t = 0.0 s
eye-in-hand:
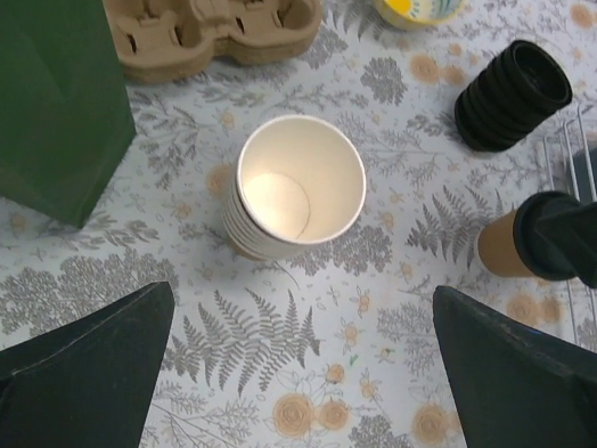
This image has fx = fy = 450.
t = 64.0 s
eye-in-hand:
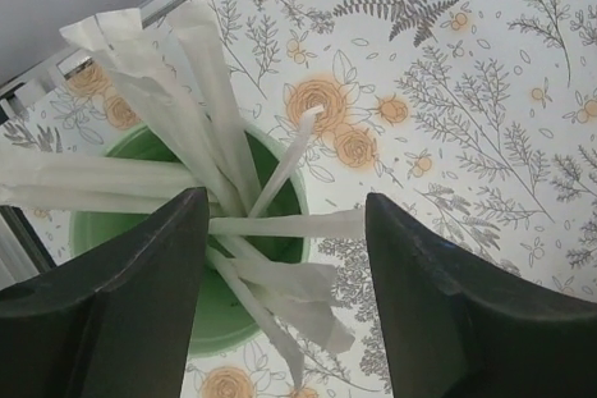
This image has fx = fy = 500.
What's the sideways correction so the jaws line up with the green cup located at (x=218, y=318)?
0.033 m to the left or so.

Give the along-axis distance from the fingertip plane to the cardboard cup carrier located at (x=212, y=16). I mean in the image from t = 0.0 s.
0.342 m from the fingertips.

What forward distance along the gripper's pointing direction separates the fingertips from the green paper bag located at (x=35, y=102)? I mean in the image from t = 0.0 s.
0.121 m more.

